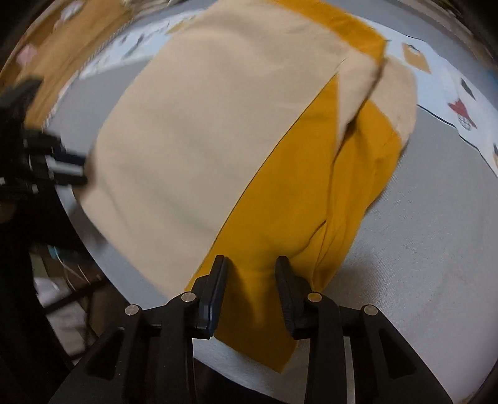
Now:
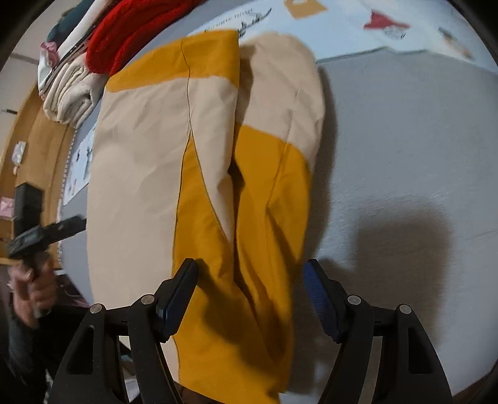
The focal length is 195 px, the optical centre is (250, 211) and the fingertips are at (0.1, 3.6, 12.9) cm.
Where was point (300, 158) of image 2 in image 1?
[397, 146]
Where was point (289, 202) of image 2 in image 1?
[385, 166]
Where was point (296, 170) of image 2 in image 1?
[394, 151]
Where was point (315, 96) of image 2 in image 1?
[412, 119]
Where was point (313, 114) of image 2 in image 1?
[409, 128]
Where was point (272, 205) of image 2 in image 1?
[380, 159]
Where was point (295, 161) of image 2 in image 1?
[395, 146]
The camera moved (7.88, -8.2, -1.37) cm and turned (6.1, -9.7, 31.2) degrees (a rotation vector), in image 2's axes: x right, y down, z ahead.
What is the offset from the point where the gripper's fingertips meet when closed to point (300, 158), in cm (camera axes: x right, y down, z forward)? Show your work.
Same point in image 1: (397, 146)
Lens distortion: too large to triangulate
Estimated depth ≈ 13.9 cm
Right of the camera ≈ 3.7 cm
Down from the camera ≈ -4.0 cm
Offset = (right, down, depth) - fingertips = (3.7, -4.0, 13.9) - (0.1, 3.6, 12.9) = (3.6, -7.6, 1.0) cm
Would the fingertips close on that exact spot? no
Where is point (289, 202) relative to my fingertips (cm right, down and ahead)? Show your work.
Same point in image 1: (385, 166)
Lens distortion: too large to triangulate
Estimated depth ≈ 13.8 cm
Right of the camera = (x - centre x) · depth / focal length = (289 - 250) · 13.8 / 195 = 2.8 cm
Down from the camera = (y - centre y) · depth / focal length = (202 - 211) · 13.8 / 195 = -0.6 cm
Offset = (right, down, depth) - fingertips = (2.8, -0.6, 13.8) - (0.1, 3.6, 12.9) = (2.7, -4.2, 0.9) cm
Would the fingertips close on that exact spot? no
